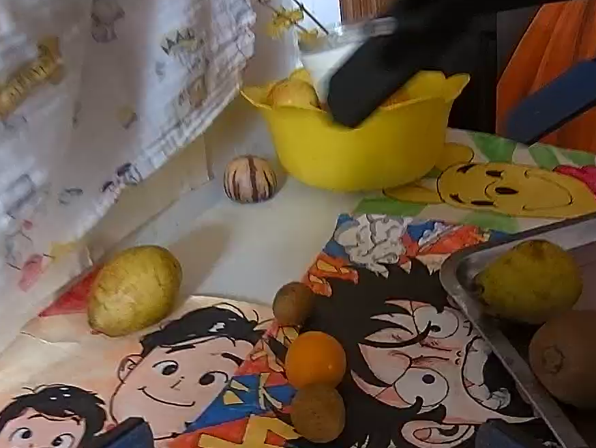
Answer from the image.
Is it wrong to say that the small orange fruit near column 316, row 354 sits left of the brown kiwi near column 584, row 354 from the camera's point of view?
no
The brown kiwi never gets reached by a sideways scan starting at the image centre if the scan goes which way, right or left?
left
